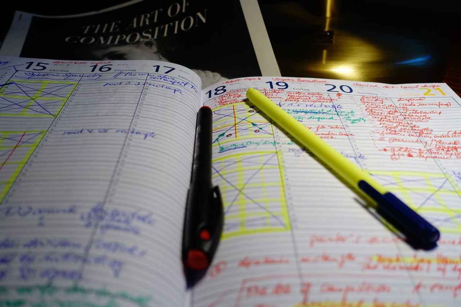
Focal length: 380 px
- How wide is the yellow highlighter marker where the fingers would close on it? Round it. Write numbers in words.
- One centimetre.
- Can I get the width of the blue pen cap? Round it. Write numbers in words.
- One centimetre.
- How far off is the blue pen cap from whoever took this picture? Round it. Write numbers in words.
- Seventeen centimetres.
